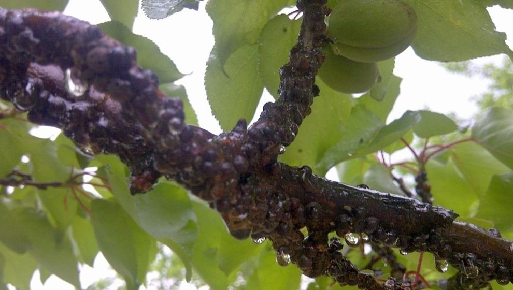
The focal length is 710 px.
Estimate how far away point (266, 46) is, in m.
0.251
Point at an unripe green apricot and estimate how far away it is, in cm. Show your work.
Position in the image: (347, 73)
Opposite edges: (321, 66), (376, 81)
Apparent span = sqrt((376 - 321)^2 + (81 - 66)^2) = 57 px
Physical span ≈ 2.0 cm
Distance from the camera = focal length * physical span / apparent span = 710 * 2.0 / 57 = 24.9 cm
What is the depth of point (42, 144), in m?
0.295
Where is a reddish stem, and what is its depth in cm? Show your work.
Position in the image: (447, 147)
Opposite edges: (425, 157), (471, 138)
Apparent span = sqrt((471 - 425)^2 + (157 - 138)^2) = 50 px
Physical span ≈ 2.4 cm
Distance from the camera = focal length * physical span / apparent span = 710 * 2.4 / 50 = 34.1 cm
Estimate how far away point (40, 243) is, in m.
0.299
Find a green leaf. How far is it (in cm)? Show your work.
Position in the image: (365, 136)
Opposite edges: (316, 164), (415, 112)
Apparent span = sqrt((415 - 316)^2 + (164 - 112)^2) = 112 px
Physical span ≈ 4.4 cm
Distance from the camera = focal length * physical span / apparent span = 710 * 4.4 / 112 = 27.9 cm
